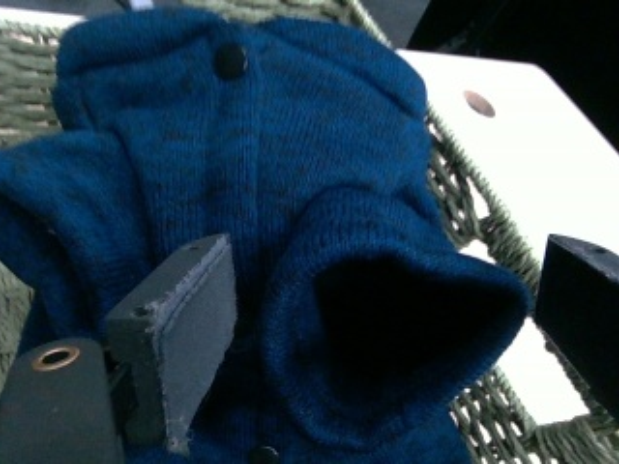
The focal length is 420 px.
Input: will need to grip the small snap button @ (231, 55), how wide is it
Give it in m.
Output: 0.010 m
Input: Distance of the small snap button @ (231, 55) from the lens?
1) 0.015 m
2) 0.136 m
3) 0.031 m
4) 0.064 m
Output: 2) 0.136 m
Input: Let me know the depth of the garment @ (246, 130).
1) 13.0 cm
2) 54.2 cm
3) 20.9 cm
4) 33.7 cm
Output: 1) 13.0 cm
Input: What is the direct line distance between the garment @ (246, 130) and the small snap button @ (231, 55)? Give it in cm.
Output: 2.8 cm
